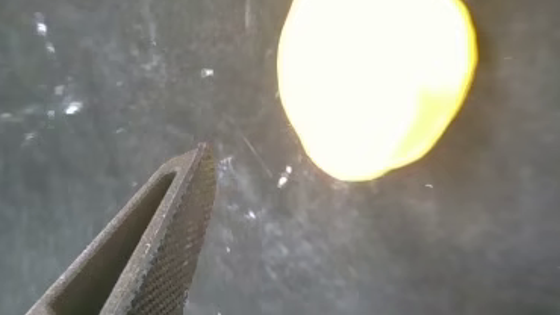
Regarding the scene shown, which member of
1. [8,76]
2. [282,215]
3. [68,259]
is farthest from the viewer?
[68,259]

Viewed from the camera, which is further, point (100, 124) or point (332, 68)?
point (100, 124)

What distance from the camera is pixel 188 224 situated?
0.12 meters

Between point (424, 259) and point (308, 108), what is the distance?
98 millimetres

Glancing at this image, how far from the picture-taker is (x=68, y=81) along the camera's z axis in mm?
242

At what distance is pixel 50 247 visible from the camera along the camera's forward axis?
0.27 meters

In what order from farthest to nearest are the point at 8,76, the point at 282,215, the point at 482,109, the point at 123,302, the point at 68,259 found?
1. the point at 68,259
2. the point at 8,76
3. the point at 282,215
4. the point at 482,109
5. the point at 123,302

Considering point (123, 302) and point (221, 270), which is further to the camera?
point (221, 270)

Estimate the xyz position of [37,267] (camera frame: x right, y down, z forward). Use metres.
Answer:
(-0.128, 0.060, 0.280)

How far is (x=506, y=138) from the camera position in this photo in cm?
19.2

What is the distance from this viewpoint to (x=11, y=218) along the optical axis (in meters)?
0.28

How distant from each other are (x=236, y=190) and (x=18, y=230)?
4.95 inches

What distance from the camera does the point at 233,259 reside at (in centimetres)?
24.4

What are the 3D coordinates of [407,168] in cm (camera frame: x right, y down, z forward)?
(5.5, 0.5, 20.7)

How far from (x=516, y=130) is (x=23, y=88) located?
0.22 meters

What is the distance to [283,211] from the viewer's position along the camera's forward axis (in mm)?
229

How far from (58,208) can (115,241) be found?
0.18 m

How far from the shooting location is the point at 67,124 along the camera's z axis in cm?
24.9

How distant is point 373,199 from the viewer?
0.705 feet

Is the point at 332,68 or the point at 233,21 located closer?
the point at 332,68

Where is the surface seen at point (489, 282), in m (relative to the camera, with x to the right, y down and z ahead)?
(0.096, 0.057, 0.210)

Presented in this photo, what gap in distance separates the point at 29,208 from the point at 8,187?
0.01 metres
